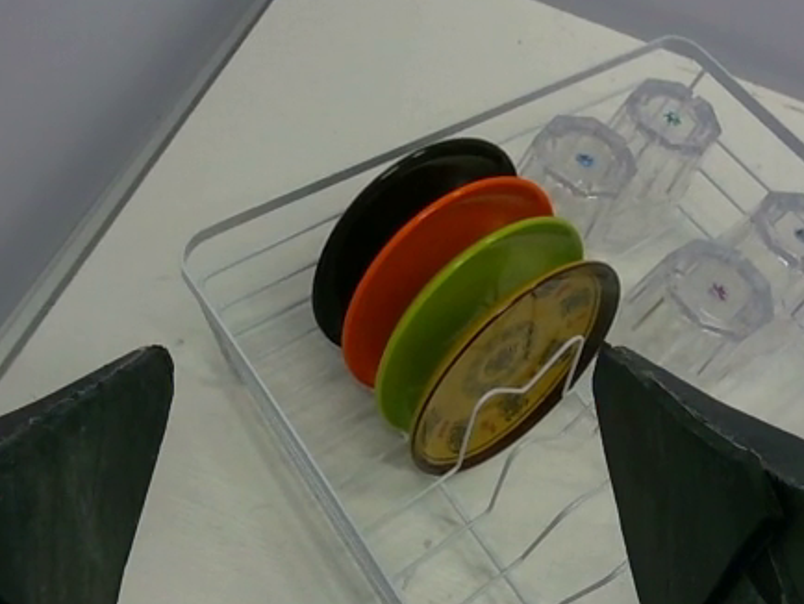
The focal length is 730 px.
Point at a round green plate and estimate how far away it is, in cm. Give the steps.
Pixel: (525, 249)
Endpoints: (376, 396), (558, 219)
Span in the image = sqrt((558 - 376)**2 + (396 - 219)**2) = 254 px
Real span ~ 13.2 cm
Depth = focal length * real span / span in the image = 730 * 13.2 / 254 = 37.9 cm
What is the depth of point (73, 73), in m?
0.456
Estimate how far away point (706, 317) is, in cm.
39.9
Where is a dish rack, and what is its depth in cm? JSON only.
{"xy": [497, 571], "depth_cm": 41.2}
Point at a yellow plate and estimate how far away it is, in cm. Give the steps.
Pixel: (571, 302)
Endpoints: (416, 463), (610, 269)
Span in the image = sqrt((610 - 416)**2 + (463 - 269)**2) = 274 px
Real span ~ 14.6 cm
Depth = focal length * real span / span in the image = 730 * 14.6 / 274 = 38.9 cm
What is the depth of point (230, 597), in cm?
38.1
